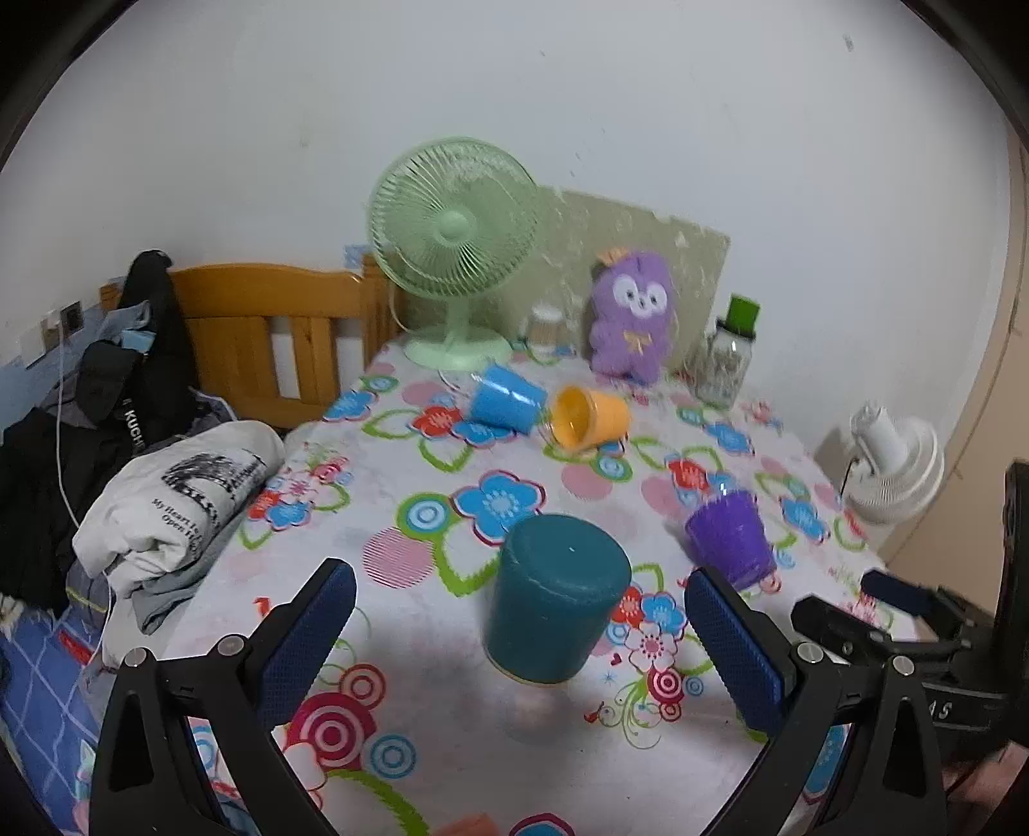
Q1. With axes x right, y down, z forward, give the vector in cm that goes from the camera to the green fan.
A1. (-7.2, -27.6, 39.5)

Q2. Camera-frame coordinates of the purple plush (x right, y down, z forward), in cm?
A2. (18.5, -24.3, 57.4)

